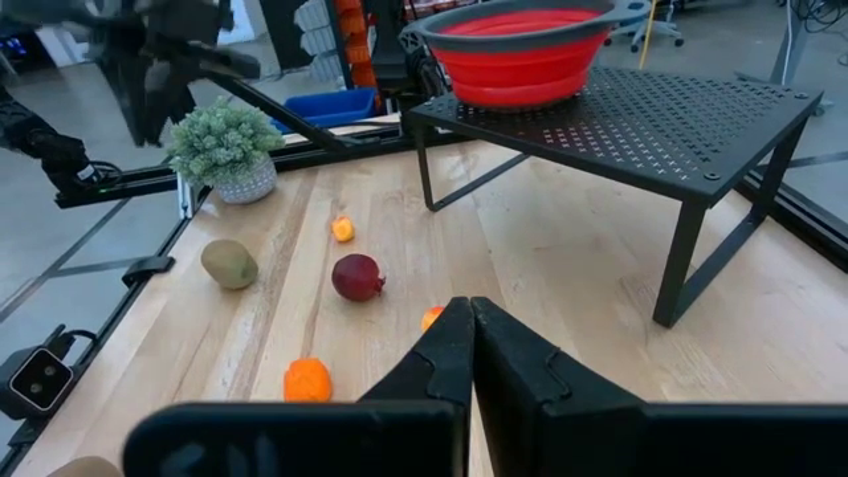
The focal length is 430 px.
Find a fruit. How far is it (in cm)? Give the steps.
Location: (358, 282)
Opposite edges: (346, 256), (368, 300)
Span in pixels = √((368 - 346)² + (300 - 256)²) = 49 px
Real span ≈ 5.0 cm
Distance = focal length × real span / span in pixels = 430 × 5.0 / 49 = 43.9 cm
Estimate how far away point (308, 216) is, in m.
0.602
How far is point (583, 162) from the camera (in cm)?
34.1
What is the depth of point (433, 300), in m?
0.432
